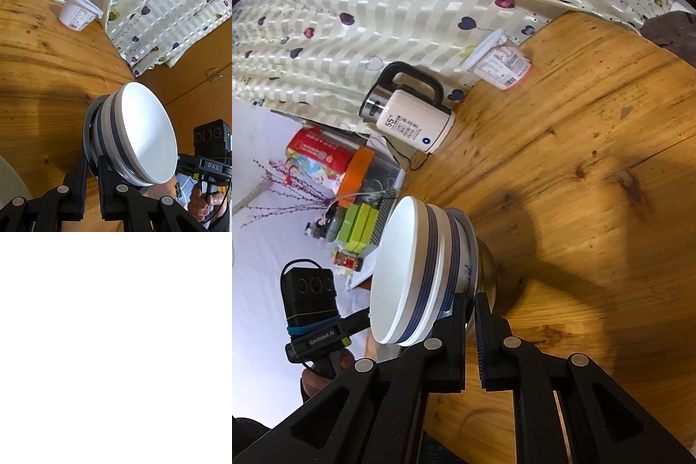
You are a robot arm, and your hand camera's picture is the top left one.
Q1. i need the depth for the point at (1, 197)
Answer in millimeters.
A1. approximately 74 mm

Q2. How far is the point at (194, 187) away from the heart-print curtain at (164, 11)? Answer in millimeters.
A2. approximately 920 mm

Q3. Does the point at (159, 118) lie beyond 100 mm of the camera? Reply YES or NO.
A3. YES

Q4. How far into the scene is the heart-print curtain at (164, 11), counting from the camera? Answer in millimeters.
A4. approximately 698 mm

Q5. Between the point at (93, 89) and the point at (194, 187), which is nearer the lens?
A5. the point at (194, 187)

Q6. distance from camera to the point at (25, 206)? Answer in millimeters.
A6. approximately 53 mm

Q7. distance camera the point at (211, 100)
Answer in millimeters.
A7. approximately 836 mm

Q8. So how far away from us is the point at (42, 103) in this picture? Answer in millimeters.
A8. approximately 179 mm

